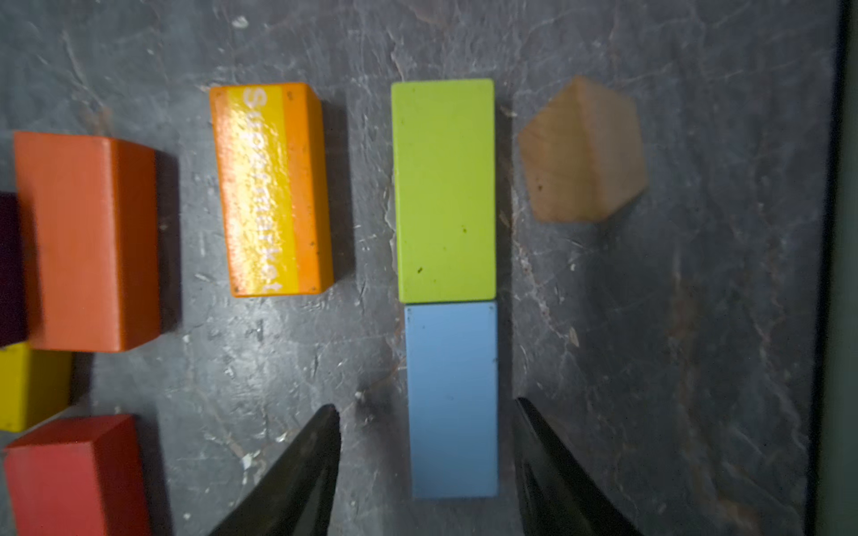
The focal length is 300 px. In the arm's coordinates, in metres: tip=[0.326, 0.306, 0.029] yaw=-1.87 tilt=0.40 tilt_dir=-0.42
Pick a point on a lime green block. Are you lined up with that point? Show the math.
Lime green block: at (442, 112)
Where the gripper would land: (423, 430)
Error right in the picture ≈ 0.005 m
Error up in the picture ≈ 0.090 m
Picture right, in the arm's axes = (cos(yaw), sin(yaw)) = (cos(-1.87), sin(-1.87)) = (-0.295, -0.956)
Picture up, in the arm's axes = (-sin(yaw), cos(yaw)) = (0.956, -0.295)
Move = error right * picture right + error up * picture up = 0.005 * (-0.295, -0.956) + 0.090 * (0.956, -0.295) = (0.085, -0.031) m
Goal = tip + move = (0.326, 0.306) + (0.085, -0.031) = (0.411, 0.275) m
Distance to move = sqrt(0.085^2 + (-0.031)^2) = 0.090 m
Lined up (within 0.02 m)? 0.090 >= 0.02, so no
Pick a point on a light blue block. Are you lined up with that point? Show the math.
Light blue block: at (451, 332)
Where the gripper would land: (423, 430)
Error right in the picture ≈ 0.008 m
Error up in the picture ≈ 0.031 m
Picture right, in the arm's axes = (cos(yaw), sin(yaw)) = (cos(-1.87), sin(-1.87)) = (-0.295, -0.956)
Picture up, in the arm's axes = (-sin(yaw), cos(yaw)) = (0.956, -0.295)
Move = error right * picture right + error up * picture up = 0.008 * (-0.295, -0.956) + 0.031 * (0.956, -0.295) = (0.027, -0.017) m
Goal = tip + move = (0.326, 0.306) + (0.027, -0.017) = (0.353, 0.289) m
Distance to move = sqrt(0.027^2 + (-0.017)^2) = 0.032 m
Lined up (within 0.02 m)? 0.032 >= 0.02, so no
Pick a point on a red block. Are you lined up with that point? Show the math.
Red block: at (73, 466)
Where the gripper would land: (423, 430)
Error right in the picture ≈ -0.110 m
Error up in the picture ≈ -0.011 m
Picture right, in the arm's axes = (cos(yaw), sin(yaw)) = (cos(-1.87), sin(-1.87)) = (-0.295, -0.956)
Picture up, in the arm's axes = (-sin(yaw), cos(yaw)) = (0.956, -0.295)
Move = error right * picture right + error up * picture up = -0.110 * (-0.295, -0.956) + (-0.011) * (0.956, -0.295) = (0.022, 0.108) m
Goal = tip + move = (0.326, 0.306) + (0.022, 0.108) = (0.348, 0.414) m
Distance to move = sqrt(0.022^2 + 0.108^2) = 0.110 m
Lined up (within 0.02 m)? 0.110 >= 0.02, so no
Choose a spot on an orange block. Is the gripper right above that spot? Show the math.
Orange block: at (87, 203)
Where the gripper would land: (423, 430)
Error right in the picture ≈ -0.098 m
Error up in the picture ≈ 0.065 m
Picture right, in the arm's axes = (cos(yaw), sin(yaw)) = (cos(-1.87), sin(-1.87)) = (-0.295, -0.956)
Picture up, in the arm's axes = (-sin(yaw), cos(yaw)) = (0.956, -0.295)
Move = error right * picture right + error up * picture up = -0.098 * (-0.295, -0.956) + 0.065 * (0.956, -0.295) = (0.091, 0.075) m
Goal = tip + move = (0.326, 0.306) + (0.091, 0.075) = (0.417, 0.381) m
Distance to move = sqrt(0.091^2 + 0.075^2) = 0.118 m
Lined up (within 0.02 m)? 0.118 >= 0.02, so no
